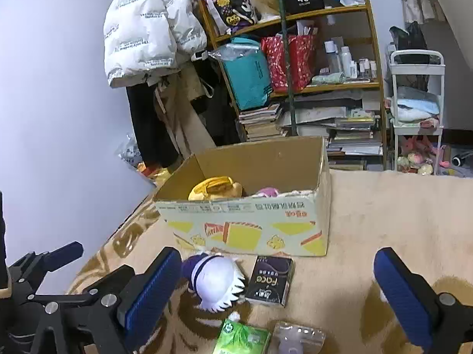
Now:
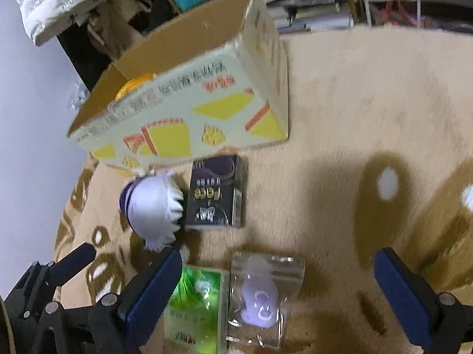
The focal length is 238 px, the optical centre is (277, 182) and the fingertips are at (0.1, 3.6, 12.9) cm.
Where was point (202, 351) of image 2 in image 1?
out of view
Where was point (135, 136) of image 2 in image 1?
[216, 225]
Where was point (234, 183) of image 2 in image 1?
[287, 278]
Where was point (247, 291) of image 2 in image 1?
[282, 348]
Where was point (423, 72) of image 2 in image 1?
[425, 215]
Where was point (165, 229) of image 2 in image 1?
[225, 297]
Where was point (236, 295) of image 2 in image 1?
[272, 350]
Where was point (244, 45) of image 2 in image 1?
[318, 194]
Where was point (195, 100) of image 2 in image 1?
[276, 219]
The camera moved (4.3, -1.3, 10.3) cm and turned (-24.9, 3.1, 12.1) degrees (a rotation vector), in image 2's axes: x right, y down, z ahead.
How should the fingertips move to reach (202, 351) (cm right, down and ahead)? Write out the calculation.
Match in image 1: out of view, so can't triangulate
Depth ≈ 14.4 cm
Right of the camera ≈ -5.9 cm
Down from the camera ≈ 13.2 cm
From the fingertips = (right, down, depth) - fingertips = (-5.9, 13.2, 14.4) - (0.1, 3.6, 12.9) = (-6.0, 9.6, 1.5) cm
Between the fingers? no
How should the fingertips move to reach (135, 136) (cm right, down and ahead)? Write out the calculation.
Match in image 1: (216, 225)
Lens distortion: too large to triangulate
Depth ≈ 20.5 cm
Right of the camera ≈ -14.3 cm
Down from the camera ≈ -4.6 cm
From the fingertips = (right, down, depth) - fingertips = (-14.3, -4.6, 20.5) - (0.1, 3.6, 12.9) = (-14.4, -8.2, 7.6) cm
Between the fingers? no
